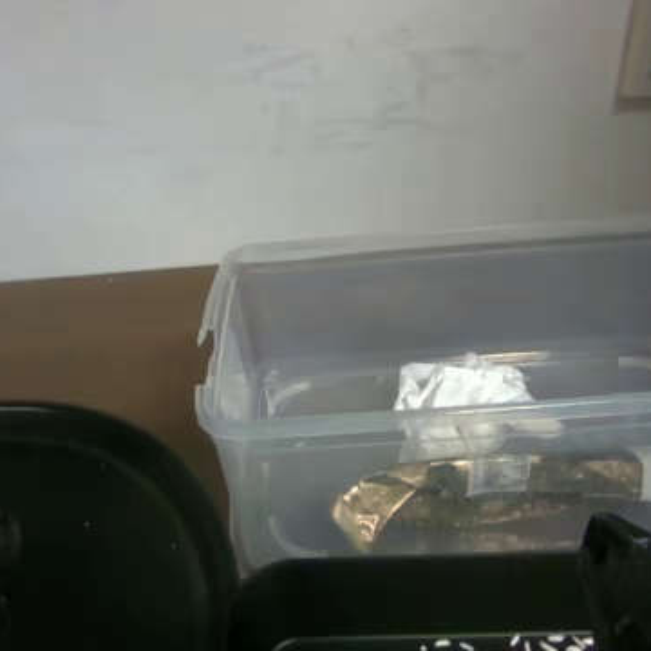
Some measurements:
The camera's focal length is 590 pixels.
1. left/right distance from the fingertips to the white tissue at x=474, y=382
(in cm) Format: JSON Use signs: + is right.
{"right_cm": 10.0}
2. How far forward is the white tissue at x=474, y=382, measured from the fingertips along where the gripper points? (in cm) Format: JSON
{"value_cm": 21.7}
